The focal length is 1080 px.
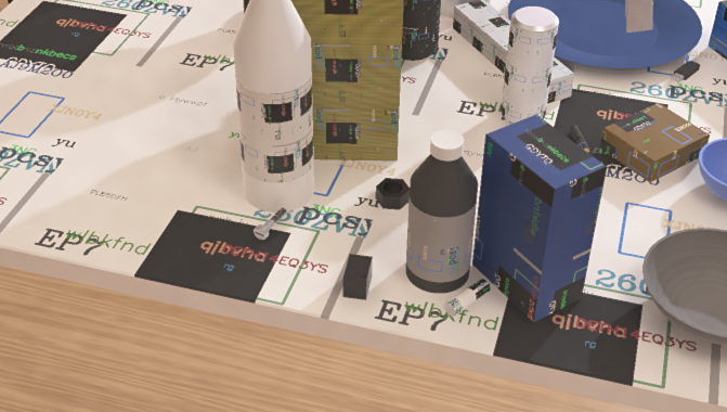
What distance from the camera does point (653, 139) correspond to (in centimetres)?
120.0

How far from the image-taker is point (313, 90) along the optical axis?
45.40 inches

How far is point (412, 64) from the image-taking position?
1.370m

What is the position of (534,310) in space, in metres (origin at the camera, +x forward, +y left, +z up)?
(1.011, -0.160, -0.098)

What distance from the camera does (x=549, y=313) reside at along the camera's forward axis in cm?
102.8

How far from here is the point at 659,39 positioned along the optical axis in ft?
4.644

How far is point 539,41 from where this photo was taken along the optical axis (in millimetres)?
1191

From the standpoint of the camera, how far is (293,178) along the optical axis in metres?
1.118

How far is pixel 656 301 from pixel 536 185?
0.546 ft

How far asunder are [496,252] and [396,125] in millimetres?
219

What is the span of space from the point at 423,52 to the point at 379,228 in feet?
1.084

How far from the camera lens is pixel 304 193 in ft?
3.749

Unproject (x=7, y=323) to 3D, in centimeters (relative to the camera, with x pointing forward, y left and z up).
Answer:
(218.5, 71.8, -23.7)

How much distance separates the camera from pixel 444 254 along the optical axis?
101.7 centimetres

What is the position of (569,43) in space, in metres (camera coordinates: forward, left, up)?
(1.406, -0.269, 0.212)
